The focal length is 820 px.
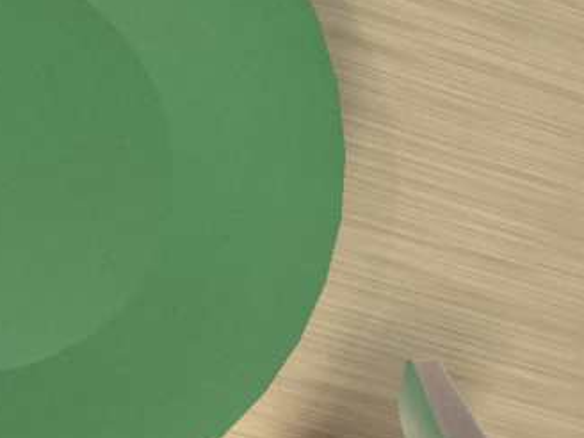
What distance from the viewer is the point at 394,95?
0.232m

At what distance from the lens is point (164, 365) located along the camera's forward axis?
0.232 meters

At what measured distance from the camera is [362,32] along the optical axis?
0.226 metres

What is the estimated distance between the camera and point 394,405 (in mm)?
262

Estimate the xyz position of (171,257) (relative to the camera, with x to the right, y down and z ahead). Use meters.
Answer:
(-0.034, 0.011, 0.229)

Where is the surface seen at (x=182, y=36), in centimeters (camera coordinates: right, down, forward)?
(-2.8, -4.7, 20.8)

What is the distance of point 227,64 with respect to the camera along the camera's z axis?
0.210 metres

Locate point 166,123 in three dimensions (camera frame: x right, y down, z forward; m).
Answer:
(-0.034, -0.026, 0.219)

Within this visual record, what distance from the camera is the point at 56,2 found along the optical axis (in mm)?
205

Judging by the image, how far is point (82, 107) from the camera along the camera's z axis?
0.214 metres

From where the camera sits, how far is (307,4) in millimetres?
204

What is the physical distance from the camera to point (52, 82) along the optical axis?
0.210 meters
